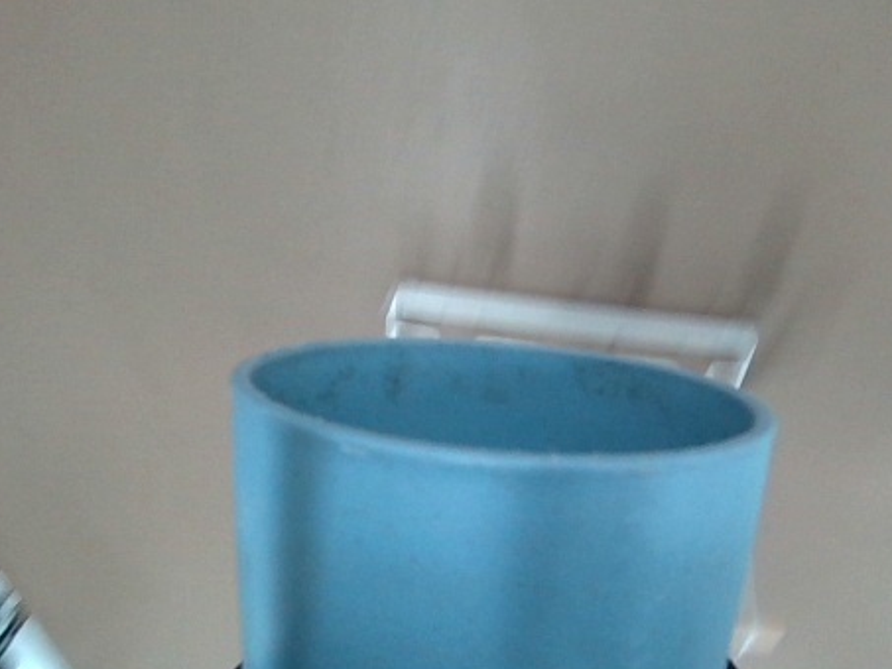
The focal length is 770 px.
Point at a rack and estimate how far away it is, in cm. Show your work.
Position in the image: (575, 325)
Edge pixels: (386, 303), (753, 356)
Apparent size = sqrt((753 - 386)^2 + (356 - 303)^2) = 371 px
Physical size: about 23.4 cm
Distance from the camera = focal length * physical size / apparent size = 770 * 23.4 / 371 = 48.6 cm
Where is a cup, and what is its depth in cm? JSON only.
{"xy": [495, 571], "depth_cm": 8.7}
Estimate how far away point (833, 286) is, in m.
0.45
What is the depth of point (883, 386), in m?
0.51
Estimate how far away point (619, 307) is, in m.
0.47
